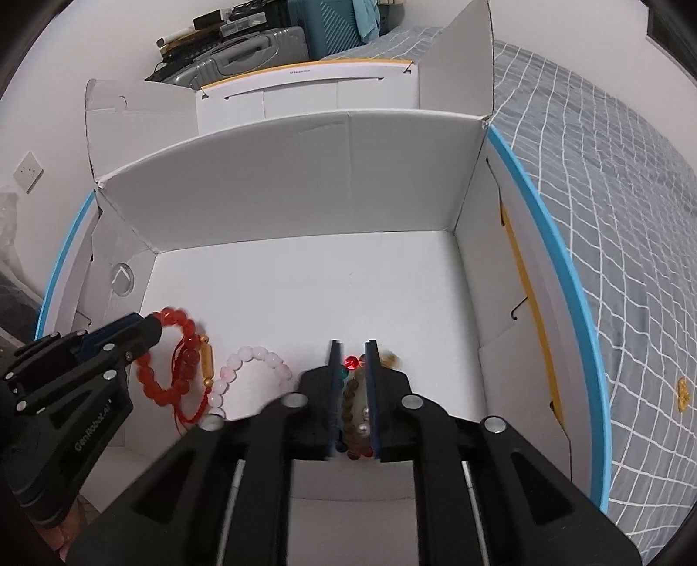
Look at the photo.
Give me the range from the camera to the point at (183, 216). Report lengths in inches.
Looks like 8in.
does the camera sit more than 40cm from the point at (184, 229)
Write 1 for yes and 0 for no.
0
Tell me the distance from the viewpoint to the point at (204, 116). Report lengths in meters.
Somewhere near 0.31m.
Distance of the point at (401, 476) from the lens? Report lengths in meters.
Around 0.15m.
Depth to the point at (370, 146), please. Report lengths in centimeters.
16cm.
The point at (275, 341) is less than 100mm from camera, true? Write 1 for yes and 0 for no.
0
